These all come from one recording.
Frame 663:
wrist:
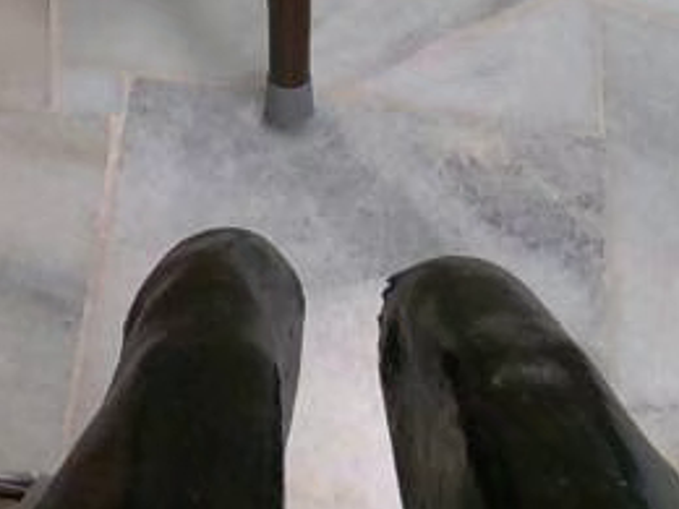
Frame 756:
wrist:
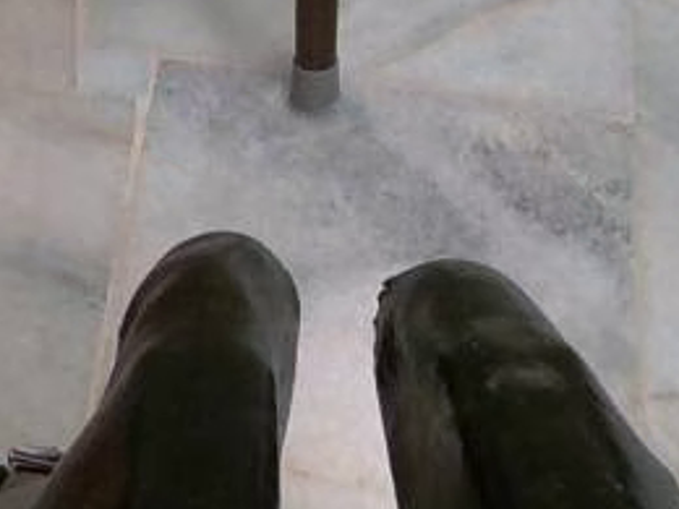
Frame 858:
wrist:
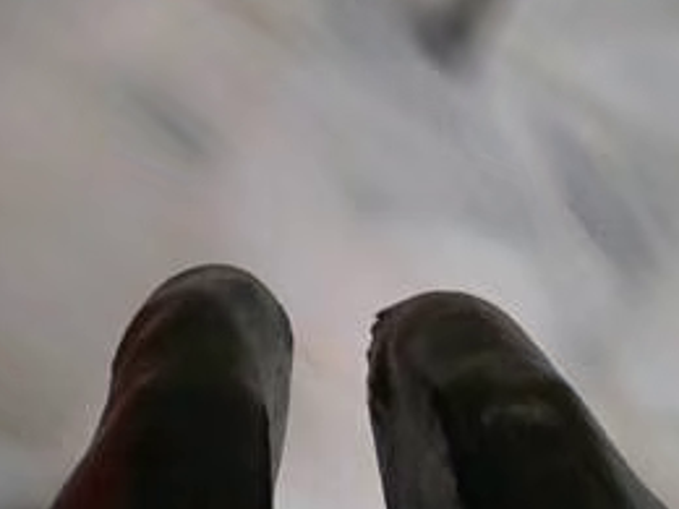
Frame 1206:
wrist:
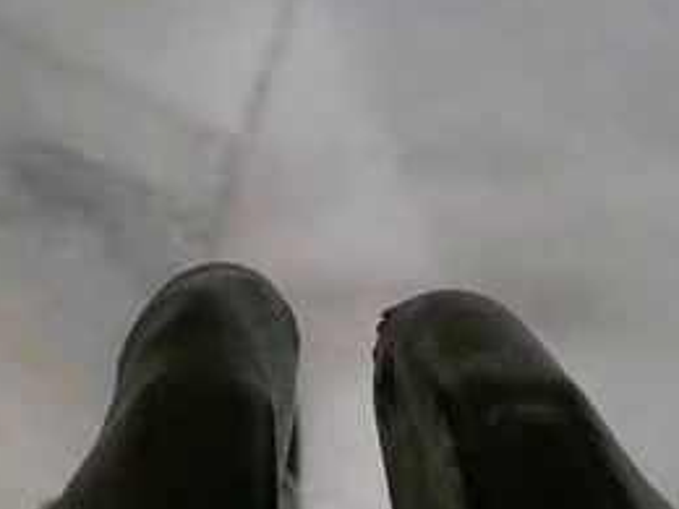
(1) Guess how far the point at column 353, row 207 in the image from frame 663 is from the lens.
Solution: around 593 mm
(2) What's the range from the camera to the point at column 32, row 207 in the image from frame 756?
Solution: around 557 mm
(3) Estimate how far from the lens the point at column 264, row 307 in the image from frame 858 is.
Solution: around 105 mm
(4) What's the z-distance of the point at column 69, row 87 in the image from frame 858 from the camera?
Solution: around 634 mm
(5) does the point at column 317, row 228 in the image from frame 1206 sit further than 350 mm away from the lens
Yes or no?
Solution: yes
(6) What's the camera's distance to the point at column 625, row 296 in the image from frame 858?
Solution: around 682 mm
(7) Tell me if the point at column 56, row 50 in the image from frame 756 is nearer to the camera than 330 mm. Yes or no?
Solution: no
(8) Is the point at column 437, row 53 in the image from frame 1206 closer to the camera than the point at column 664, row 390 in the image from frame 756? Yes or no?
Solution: no
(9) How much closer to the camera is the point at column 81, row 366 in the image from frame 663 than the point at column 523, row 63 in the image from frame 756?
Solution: 94 mm
